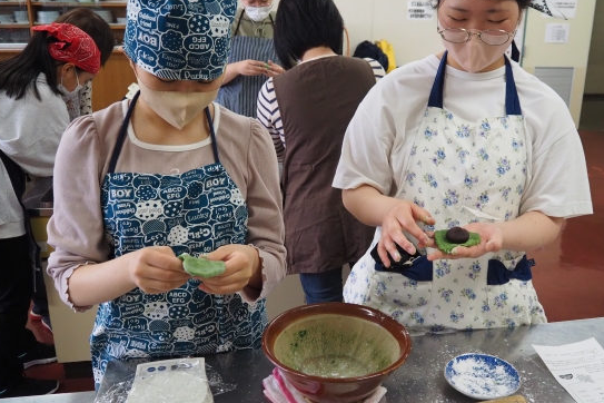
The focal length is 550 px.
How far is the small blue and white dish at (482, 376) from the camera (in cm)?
130.0
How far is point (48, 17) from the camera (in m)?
6.617
